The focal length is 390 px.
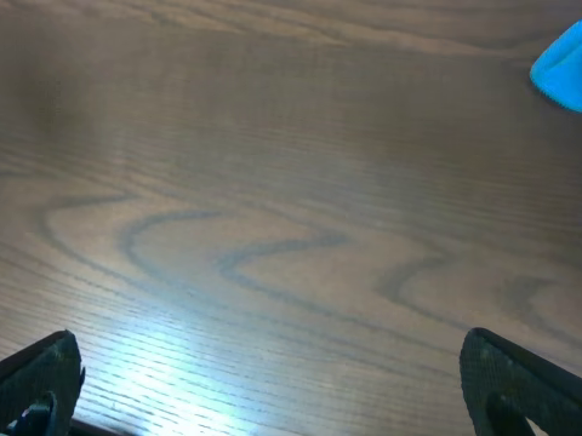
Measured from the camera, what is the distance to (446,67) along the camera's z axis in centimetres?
35.6

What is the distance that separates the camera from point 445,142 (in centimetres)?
34.4

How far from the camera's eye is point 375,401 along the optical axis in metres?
0.308

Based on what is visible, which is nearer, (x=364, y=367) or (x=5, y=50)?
(x=364, y=367)

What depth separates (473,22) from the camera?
363 mm

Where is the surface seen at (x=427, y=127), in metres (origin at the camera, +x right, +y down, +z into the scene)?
(0.117, -0.078, 0.347)

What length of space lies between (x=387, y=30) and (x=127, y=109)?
257 millimetres

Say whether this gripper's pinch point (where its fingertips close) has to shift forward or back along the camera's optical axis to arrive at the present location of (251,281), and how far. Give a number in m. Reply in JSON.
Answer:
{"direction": "forward", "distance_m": 0.238}

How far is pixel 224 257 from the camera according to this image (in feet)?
1.109

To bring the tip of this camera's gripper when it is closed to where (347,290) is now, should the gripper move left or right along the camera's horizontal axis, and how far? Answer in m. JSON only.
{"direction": "right", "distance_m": 0.052}

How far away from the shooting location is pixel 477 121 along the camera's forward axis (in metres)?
0.345

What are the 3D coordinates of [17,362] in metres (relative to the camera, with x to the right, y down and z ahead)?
(-0.051, 0.027, 0.070)

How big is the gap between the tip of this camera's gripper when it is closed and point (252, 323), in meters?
0.239

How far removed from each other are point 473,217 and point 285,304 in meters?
0.169

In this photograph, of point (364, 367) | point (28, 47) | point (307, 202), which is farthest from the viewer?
point (28, 47)

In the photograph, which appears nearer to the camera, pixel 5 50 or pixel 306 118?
pixel 306 118

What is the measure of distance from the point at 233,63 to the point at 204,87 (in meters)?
0.036

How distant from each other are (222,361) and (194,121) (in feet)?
0.710

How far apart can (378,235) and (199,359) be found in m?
0.181

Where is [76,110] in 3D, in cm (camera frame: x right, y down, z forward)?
(-21.4, -10.7, 37.7)

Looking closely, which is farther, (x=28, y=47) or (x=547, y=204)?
(x=28, y=47)

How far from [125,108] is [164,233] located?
0.435 ft

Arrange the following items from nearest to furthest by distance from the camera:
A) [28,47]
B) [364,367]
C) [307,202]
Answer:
1. [364,367]
2. [307,202]
3. [28,47]

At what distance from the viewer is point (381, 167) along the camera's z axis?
1.127ft

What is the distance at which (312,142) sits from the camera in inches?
13.88

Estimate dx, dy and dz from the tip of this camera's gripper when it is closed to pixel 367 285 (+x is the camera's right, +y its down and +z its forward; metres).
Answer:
(0.069, 0.020, 0.231)

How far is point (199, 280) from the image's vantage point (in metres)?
0.336
